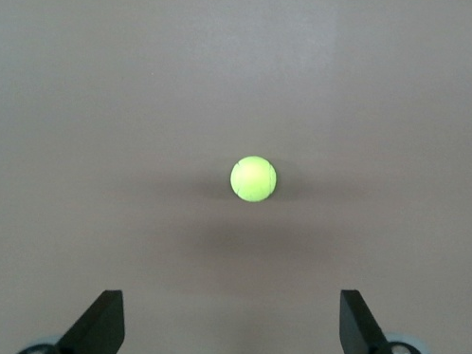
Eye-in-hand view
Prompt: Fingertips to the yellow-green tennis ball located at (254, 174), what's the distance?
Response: 35.8 centimetres

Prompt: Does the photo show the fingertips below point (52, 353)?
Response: no

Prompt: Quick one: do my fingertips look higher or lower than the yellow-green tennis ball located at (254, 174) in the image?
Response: lower

